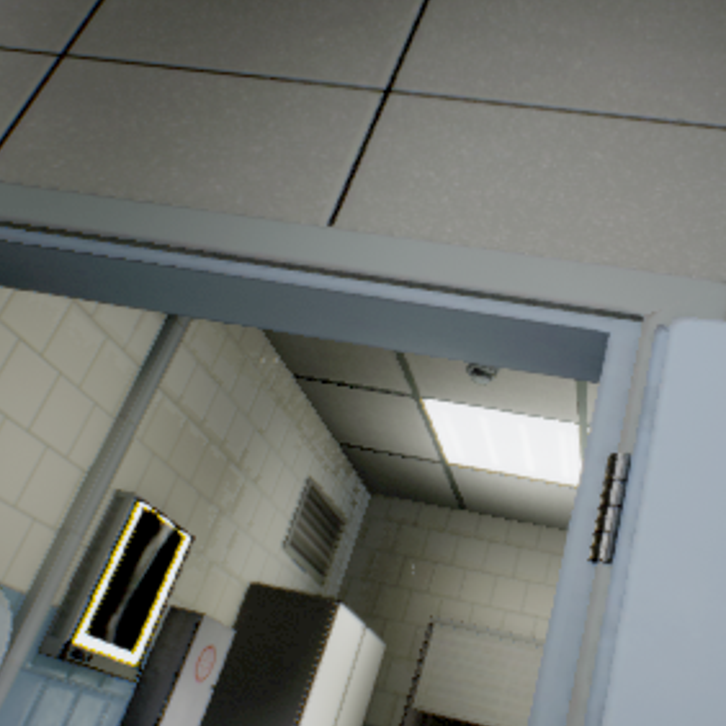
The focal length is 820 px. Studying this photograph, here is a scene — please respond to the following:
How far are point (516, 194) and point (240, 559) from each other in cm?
378

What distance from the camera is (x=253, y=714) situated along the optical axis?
466cm

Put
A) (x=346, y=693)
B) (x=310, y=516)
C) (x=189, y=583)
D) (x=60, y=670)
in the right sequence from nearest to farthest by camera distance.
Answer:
(x=60, y=670), (x=189, y=583), (x=346, y=693), (x=310, y=516)

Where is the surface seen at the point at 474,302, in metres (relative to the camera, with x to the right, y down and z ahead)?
(0.22, -0.11, 1.52)

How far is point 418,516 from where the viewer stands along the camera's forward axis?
6.67m

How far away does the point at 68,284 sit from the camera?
1974 mm

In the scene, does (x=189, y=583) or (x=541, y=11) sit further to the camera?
(x=189, y=583)

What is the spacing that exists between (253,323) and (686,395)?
97 centimetres

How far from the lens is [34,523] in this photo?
343 cm

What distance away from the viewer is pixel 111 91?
2059mm

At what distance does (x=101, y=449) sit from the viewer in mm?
3701

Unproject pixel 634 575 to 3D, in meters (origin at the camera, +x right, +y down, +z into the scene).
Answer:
(0.38, 0.30, 1.10)

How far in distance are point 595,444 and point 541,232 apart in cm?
46

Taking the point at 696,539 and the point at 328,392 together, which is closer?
the point at 696,539

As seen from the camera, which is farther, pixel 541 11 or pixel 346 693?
pixel 346 693

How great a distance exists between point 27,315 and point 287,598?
242cm

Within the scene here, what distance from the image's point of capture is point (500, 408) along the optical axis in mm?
4698

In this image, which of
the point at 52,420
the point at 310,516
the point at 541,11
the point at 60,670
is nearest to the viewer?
the point at 541,11

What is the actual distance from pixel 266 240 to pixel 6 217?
1.85 feet

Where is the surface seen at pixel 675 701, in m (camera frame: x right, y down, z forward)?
(0.41, 0.44, 1.00)

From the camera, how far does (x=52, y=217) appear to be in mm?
1850

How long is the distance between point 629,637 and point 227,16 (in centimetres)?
173

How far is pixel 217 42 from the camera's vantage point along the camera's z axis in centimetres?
207
